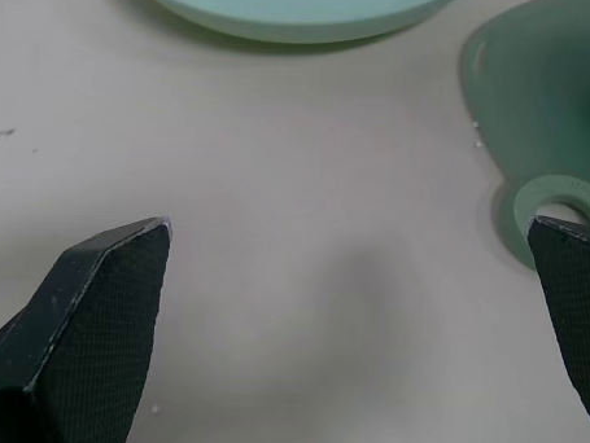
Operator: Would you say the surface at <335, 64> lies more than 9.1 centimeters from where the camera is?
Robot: yep
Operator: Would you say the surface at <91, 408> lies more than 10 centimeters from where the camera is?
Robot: nope
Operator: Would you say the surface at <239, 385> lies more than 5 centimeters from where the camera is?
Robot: yep
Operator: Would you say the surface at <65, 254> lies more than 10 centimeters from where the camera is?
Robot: nope
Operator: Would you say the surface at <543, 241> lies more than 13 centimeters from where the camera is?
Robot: nope
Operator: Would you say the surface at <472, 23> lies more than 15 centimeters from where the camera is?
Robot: yep
